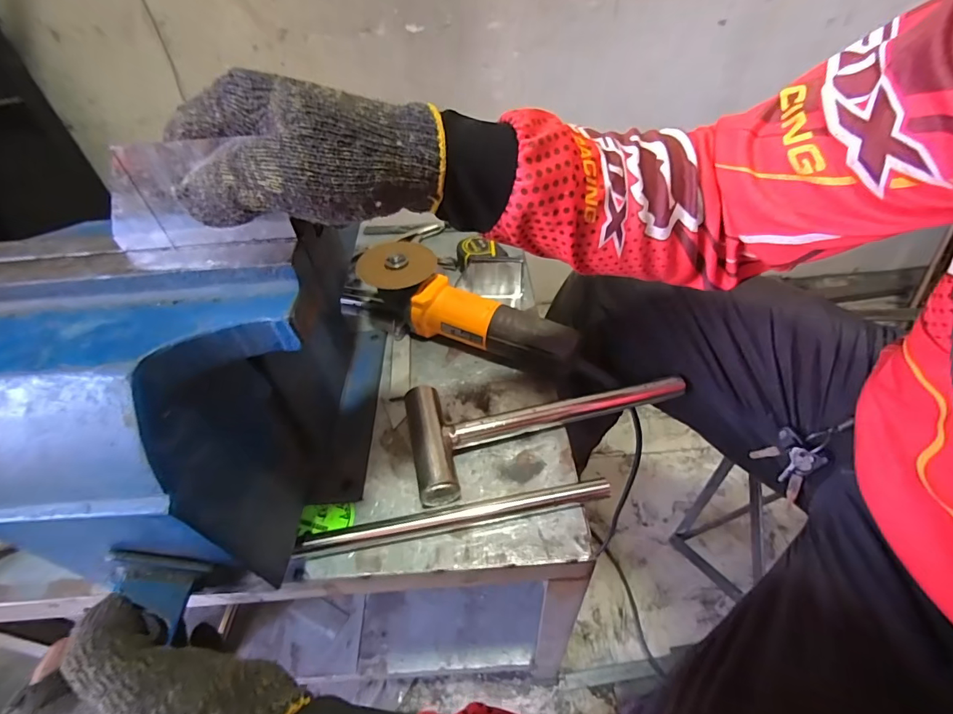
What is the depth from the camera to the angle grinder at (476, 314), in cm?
52.8
